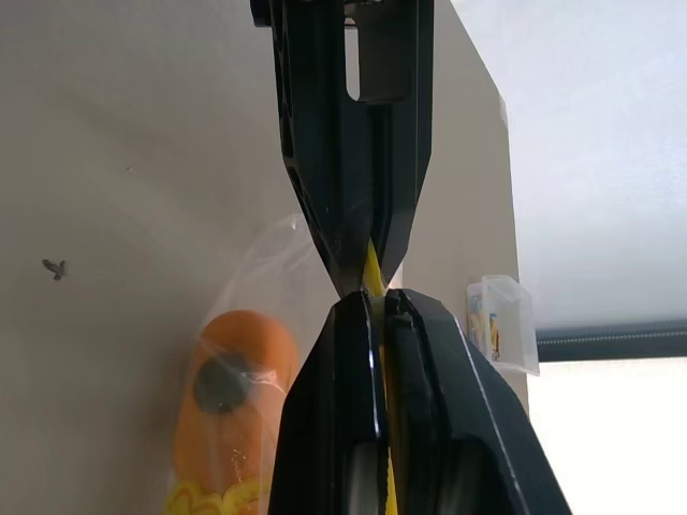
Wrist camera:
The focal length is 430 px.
Input: If I drew a straight line from the oval orange snack @ <231, 409> to the point at <317, 118>, how long would it be? Tell me briefly.
Output: Looks like 11.4 centimetres.
Input: Along the viewing direction, how far away is the point at <368, 261>? Tell me briefly.
Output: 9.6 centimetres or so.
Input: Distance of the point at <579, 170> from the lens? Tell me briefly.
Output: Its depth is about 90.5 centimetres.
